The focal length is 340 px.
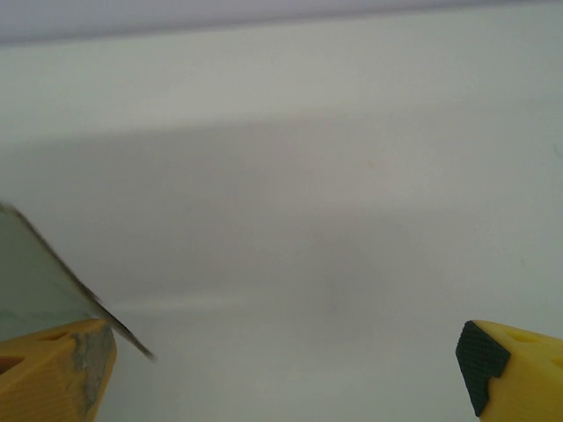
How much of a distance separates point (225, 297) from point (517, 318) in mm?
192

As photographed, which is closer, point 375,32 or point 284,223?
point 284,223

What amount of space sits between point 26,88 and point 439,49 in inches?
18.06

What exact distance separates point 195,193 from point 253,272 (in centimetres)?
8.8

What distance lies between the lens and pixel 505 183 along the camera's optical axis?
0.903 ft

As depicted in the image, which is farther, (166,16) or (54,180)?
(166,16)

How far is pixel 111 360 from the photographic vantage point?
9.6cm

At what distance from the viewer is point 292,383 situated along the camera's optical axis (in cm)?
20.6

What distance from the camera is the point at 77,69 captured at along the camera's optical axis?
0.394m

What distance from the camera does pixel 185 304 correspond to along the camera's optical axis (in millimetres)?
236

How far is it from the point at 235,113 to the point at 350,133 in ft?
0.372

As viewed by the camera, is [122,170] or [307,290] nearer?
[307,290]

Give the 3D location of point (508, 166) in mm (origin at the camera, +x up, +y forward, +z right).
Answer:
(37, 284, 188)

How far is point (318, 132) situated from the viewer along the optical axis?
1.039ft

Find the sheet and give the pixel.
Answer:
(40, 281)

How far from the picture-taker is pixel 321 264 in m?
0.247

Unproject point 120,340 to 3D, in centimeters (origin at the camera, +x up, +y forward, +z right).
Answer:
(-8.6, 22.6, -10.7)

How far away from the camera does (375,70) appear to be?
1.183 ft
